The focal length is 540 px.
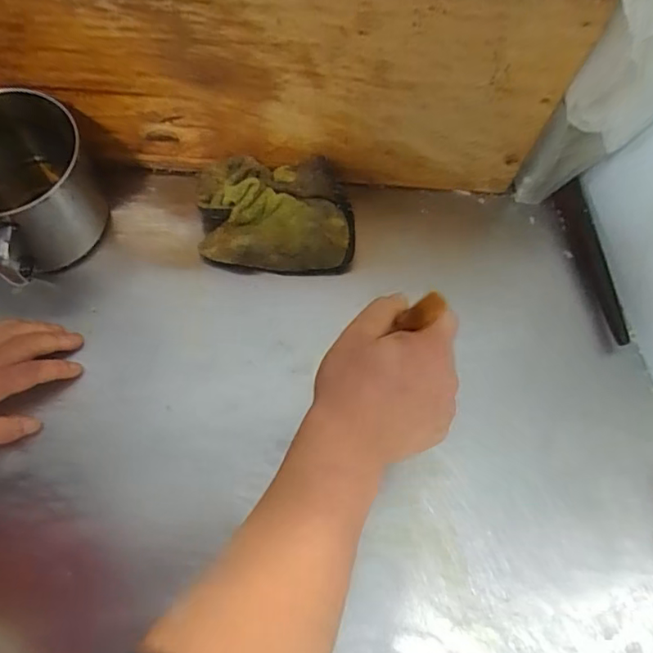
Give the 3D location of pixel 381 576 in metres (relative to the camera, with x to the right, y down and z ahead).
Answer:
(0.043, 0.205, 0.439)

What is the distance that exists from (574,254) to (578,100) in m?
0.17

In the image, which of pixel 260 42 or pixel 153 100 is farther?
pixel 153 100

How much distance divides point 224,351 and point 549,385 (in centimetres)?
30.5

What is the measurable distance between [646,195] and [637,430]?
208 mm

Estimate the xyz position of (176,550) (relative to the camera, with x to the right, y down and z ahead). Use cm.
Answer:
(-12.7, 18.9, 43.4)

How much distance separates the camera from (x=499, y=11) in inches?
16.42

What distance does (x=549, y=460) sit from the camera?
1.637 feet

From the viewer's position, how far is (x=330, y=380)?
33.6 centimetres

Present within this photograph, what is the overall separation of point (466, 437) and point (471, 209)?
0.24 m

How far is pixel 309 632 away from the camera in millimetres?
243

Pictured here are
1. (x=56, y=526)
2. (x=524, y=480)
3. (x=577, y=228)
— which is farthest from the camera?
(x=577, y=228)

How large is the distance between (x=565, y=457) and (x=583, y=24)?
34.4 cm

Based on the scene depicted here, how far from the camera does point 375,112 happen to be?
19.82 inches

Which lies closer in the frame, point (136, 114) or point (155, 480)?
point (155, 480)

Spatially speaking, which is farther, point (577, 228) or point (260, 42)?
point (577, 228)

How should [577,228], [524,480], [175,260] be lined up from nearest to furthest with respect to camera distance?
[524,480] → [577,228] → [175,260]

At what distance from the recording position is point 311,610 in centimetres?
24.8

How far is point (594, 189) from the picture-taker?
0.56m

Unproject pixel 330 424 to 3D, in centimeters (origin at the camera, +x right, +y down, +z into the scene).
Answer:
(0.1, 5.8, 31.6)

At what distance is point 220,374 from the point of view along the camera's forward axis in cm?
49.8

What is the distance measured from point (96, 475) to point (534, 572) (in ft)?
1.25

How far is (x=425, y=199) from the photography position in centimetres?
59.3
